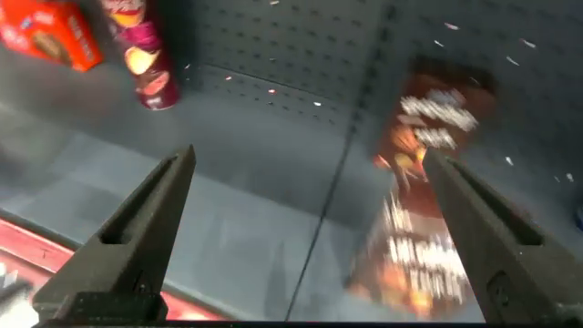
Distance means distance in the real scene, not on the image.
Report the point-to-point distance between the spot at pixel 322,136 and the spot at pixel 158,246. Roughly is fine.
roughly 35cm
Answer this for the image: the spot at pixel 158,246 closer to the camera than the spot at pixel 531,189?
Yes
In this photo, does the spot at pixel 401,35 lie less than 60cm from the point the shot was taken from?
Yes
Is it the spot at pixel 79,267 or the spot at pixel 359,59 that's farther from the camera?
I think the spot at pixel 359,59.
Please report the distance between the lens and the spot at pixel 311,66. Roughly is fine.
The depth is 40cm.
